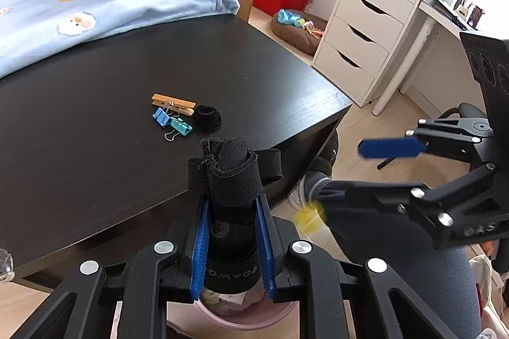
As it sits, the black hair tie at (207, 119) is 19 mm tall.
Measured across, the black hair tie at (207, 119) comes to 36 mm.
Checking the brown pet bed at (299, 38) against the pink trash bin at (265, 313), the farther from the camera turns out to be the brown pet bed.
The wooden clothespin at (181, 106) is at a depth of 321 mm.
